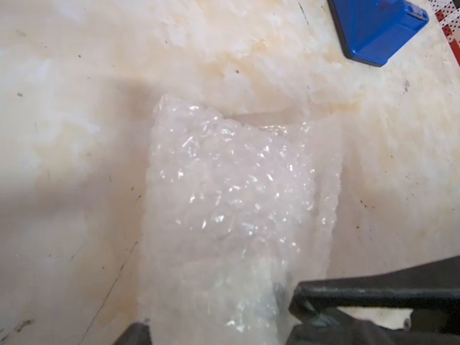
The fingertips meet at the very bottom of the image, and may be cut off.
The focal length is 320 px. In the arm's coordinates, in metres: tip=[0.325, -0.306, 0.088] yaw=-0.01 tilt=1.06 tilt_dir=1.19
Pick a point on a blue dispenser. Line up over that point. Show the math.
Blue dispenser: at (376, 21)
Going straight down, the gripper lands at: (163, 338)
Error right in the image ≈ 0.159 m
Error up in the image ≈ 0.248 m
Image right, in the arm's axes = (cos(yaw), sin(yaw)) = (cos(-0.01), sin(-0.01)) = (1.000, -0.010)
Image up, in the arm's axes = (-sin(yaw), cos(yaw)) = (0.010, 1.000)
Move = error right × image right + error up × image up = 0.159 × (1.000, -0.010) + 0.248 × (0.010, 1.000) = (0.161, 0.246) m
Target = tip + move = (0.325, -0.306) + (0.161, 0.246) = (0.486, -0.060) m
Distance to move = √(0.161² + 0.246²) = 0.294 m
Lined up to begin with (within 0.02 m)? 0.294 ≥ 0.02, so no
